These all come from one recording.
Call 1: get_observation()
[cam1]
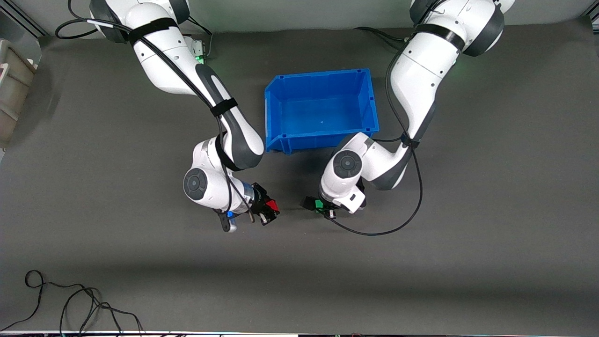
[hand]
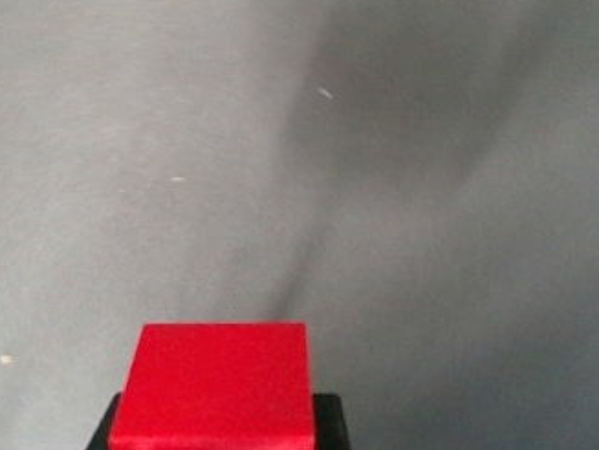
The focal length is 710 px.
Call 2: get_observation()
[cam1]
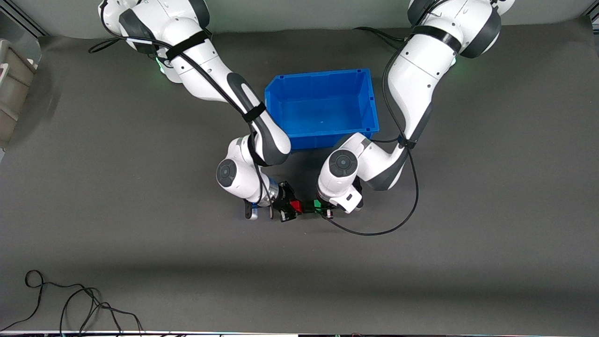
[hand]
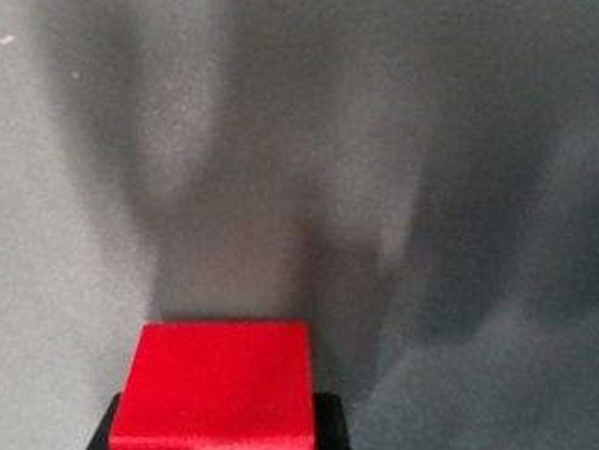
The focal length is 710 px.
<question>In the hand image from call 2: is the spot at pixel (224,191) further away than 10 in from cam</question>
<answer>Nope</answer>
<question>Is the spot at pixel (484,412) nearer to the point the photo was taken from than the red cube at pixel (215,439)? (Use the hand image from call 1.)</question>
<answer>Nope</answer>
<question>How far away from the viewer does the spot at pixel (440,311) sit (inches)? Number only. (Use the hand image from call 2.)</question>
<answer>6</answer>
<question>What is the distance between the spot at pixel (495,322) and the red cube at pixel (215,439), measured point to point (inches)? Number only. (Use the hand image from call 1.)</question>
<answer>6</answer>
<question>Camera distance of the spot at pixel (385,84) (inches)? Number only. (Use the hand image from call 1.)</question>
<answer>8</answer>
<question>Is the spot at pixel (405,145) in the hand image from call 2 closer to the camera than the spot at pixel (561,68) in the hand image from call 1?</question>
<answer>Yep</answer>
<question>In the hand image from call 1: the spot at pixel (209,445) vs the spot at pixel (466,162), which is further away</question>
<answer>spot at pixel (466,162)</answer>
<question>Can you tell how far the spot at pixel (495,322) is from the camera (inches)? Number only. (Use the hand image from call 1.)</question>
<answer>9</answer>
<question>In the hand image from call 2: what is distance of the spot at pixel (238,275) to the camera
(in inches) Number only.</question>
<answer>6</answer>
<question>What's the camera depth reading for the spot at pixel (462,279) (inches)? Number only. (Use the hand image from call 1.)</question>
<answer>9</answer>
